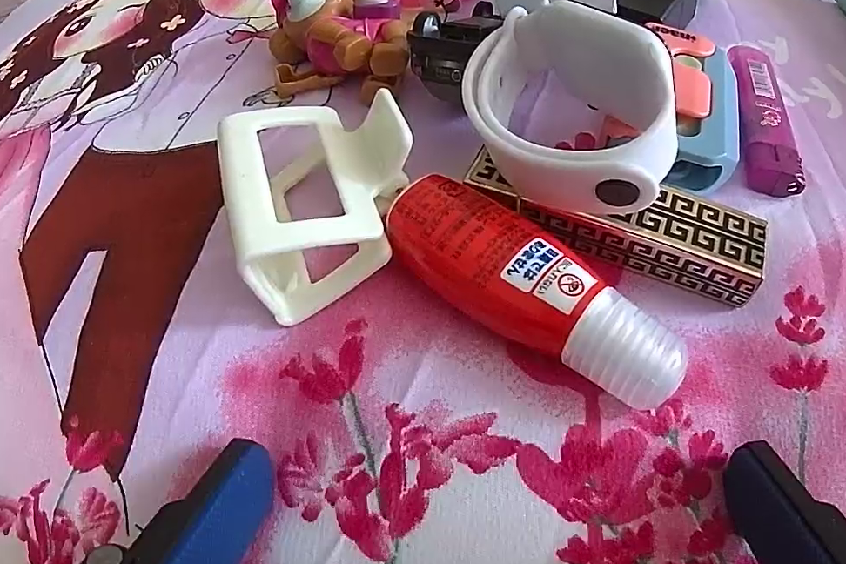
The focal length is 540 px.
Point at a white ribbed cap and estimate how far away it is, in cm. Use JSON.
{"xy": [621, 348], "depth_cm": 10.6}
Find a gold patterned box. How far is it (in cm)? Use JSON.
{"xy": [689, 242], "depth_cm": 12.4}
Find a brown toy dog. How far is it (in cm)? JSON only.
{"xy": [317, 42], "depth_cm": 16.0}
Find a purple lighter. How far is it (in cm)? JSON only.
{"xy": [767, 136], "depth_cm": 15.4}
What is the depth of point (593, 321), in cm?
10.7
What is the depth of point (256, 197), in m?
0.11
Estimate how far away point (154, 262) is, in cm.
13.1
